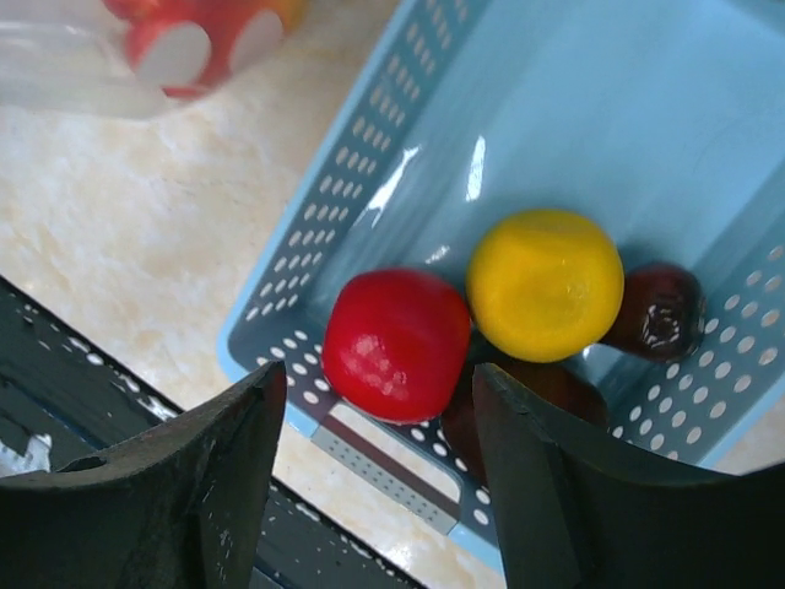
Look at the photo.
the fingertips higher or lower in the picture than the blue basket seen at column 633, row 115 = lower
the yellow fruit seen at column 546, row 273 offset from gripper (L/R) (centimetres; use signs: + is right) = +7.4
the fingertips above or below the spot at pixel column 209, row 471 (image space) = above
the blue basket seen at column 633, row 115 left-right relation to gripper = right
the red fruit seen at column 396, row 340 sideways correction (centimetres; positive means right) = +0.6
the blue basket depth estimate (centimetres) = 25.3
